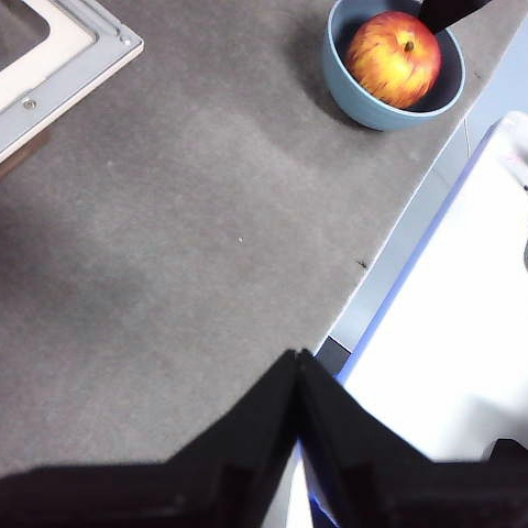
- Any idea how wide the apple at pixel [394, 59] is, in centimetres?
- 7.1 cm
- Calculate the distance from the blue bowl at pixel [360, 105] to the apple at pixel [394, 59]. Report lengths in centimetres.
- 4.1 cm
